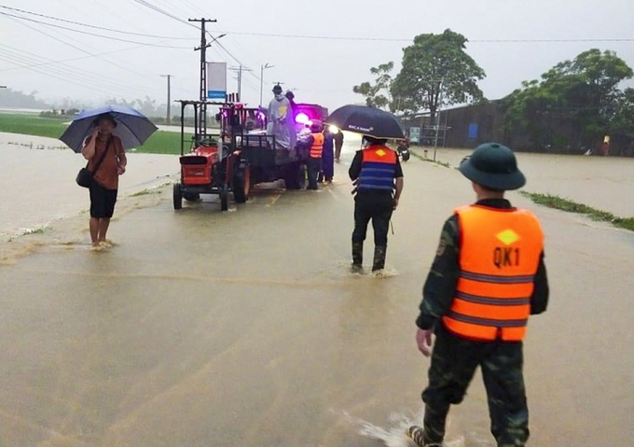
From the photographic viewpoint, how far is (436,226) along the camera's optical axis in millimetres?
11234

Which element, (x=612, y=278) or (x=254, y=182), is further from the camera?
(x=254, y=182)

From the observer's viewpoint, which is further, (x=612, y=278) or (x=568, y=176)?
(x=568, y=176)

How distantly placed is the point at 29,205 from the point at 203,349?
420 inches

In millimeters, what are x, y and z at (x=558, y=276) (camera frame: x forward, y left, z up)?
(7750, -3055, -671)

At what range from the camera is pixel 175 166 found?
26812 mm

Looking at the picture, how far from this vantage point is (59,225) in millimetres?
10055

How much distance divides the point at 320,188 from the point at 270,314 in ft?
37.6

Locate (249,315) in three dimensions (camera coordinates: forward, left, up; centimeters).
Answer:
(564, 62, -85)

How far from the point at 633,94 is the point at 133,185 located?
1753 inches

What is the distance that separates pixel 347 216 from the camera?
1198cm

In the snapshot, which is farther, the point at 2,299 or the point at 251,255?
the point at 251,255

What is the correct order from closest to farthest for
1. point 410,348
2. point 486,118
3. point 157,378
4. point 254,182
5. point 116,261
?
point 157,378
point 410,348
point 116,261
point 254,182
point 486,118

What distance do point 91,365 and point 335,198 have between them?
10.9 meters

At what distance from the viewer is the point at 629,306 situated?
6531 millimetres

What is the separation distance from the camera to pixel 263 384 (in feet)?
13.7

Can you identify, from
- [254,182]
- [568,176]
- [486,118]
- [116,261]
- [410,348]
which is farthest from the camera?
[486,118]

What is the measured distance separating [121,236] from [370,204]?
13.6 ft

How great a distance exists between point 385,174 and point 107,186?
3.67m

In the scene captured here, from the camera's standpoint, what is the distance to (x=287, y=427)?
11.9ft

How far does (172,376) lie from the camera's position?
168 inches

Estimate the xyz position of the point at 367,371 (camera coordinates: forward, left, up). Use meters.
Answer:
(4.48, -0.37, -1.08)

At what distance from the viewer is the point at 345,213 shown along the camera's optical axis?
1251 centimetres
